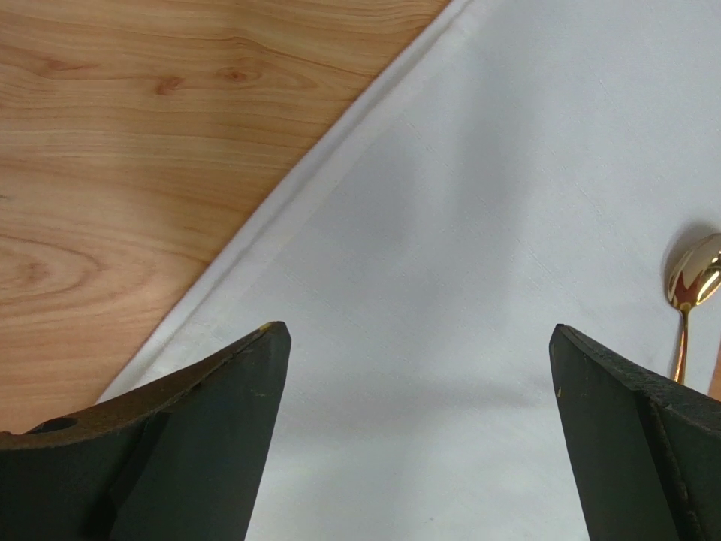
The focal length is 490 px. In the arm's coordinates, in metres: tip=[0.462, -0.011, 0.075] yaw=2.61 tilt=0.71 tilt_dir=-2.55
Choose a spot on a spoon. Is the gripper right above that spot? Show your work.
Spoon: at (698, 270)
Going straight down, the gripper lands at: (370, 285)
Offset right in the picture ≈ 0.178 m
Offset up in the picture ≈ -0.005 m, ignoring height (the point only appears above the landing spot because of the viewpoint)
Picture right, in the arm's axes = (cos(yaw), sin(yaw)) = (cos(2.61), sin(2.61)) = (-0.862, 0.507)
Picture up, in the arm's axes = (-sin(yaw), cos(yaw)) = (-0.507, -0.862)
Move = offset right × picture right + offset up × picture up = 0.178 × (-0.862, 0.507) + (-0.005) × (-0.507, -0.862) = (-0.151, 0.095) m
Goal = tip + move = (0.462, -0.011) + (-0.151, 0.095) = (0.311, 0.084) m
Distance to move = √((-0.151)² + 0.095²) = 0.178 m
Lined up (within 0.02 m)? 0.178 ≥ 0.02, so no
